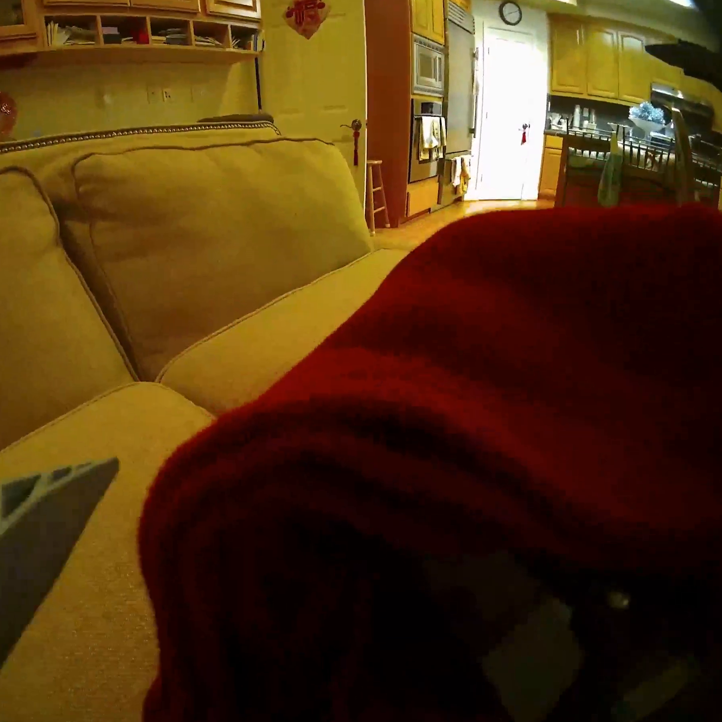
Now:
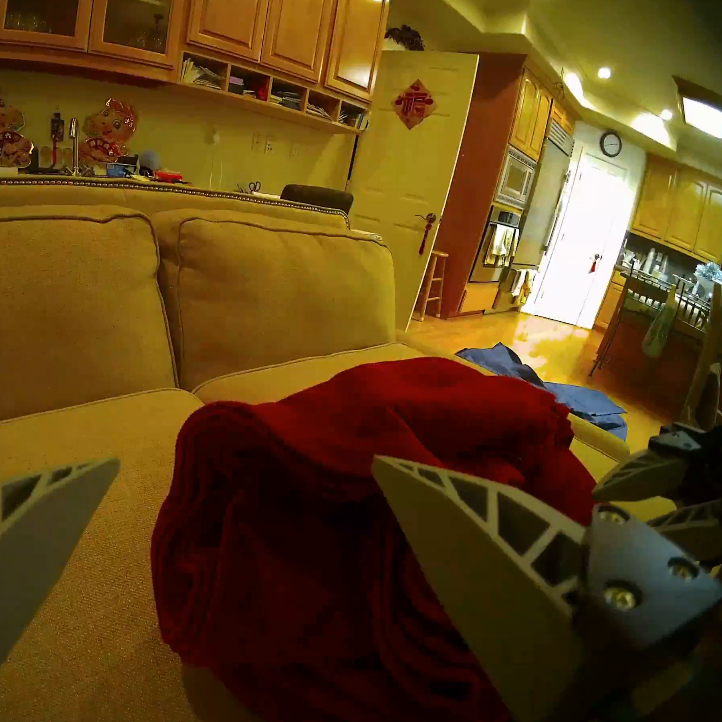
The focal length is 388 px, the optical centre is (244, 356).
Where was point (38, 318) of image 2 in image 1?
out of view
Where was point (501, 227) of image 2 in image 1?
[426, 119]
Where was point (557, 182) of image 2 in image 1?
[468, 62]
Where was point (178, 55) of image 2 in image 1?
[40, 21]
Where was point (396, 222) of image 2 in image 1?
[321, 139]
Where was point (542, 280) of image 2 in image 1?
[478, 163]
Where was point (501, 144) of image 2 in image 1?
[405, 35]
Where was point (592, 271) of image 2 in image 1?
[524, 141]
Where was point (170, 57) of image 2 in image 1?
[31, 25]
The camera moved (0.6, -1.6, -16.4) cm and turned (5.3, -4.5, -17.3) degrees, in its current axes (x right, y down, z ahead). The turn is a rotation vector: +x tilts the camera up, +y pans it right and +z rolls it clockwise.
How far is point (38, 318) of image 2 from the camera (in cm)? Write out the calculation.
Same point in image 1: out of view, so can't triangulate
Depth: about 49.7 cm
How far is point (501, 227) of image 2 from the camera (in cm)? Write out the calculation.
Same point in image 1: (426, 119)
Lens distortion: too large to triangulate
Depth: about 327.9 cm
